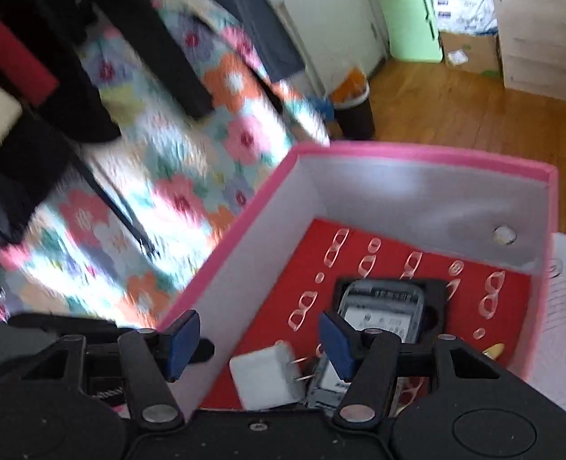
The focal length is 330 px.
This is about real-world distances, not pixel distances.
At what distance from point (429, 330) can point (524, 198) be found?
10.8cm

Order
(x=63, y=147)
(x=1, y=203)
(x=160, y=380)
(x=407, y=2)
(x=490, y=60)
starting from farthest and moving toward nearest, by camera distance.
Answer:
(x=407, y=2)
(x=490, y=60)
(x=63, y=147)
(x=1, y=203)
(x=160, y=380)

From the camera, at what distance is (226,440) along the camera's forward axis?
5.0 cm

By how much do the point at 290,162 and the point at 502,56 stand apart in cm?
172.6

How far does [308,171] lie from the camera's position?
11.13 inches

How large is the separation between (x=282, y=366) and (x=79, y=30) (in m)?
0.766

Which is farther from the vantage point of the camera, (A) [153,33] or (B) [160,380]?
(A) [153,33]

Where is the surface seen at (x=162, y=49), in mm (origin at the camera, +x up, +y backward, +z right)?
(472, -736, -302)

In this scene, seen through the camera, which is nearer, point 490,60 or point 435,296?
point 435,296

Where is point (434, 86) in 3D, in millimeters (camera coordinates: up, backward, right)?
(823, -1647, 878)

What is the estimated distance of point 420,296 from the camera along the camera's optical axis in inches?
8.51

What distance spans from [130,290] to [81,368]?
2.776ft

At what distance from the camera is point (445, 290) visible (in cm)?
21.4

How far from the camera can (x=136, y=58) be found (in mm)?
700

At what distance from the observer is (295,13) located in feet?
4.504

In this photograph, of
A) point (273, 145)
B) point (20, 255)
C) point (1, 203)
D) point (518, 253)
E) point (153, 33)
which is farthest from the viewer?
point (273, 145)

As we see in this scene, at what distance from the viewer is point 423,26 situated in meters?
1.667

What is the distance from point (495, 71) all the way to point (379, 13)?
85.3 cm

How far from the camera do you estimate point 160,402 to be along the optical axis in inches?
2.26

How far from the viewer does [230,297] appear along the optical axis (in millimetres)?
247

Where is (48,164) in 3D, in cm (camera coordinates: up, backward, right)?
(12.5, -48.8, -42.0)

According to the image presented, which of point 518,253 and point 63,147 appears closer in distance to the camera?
point 518,253

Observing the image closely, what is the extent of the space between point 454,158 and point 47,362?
227mm
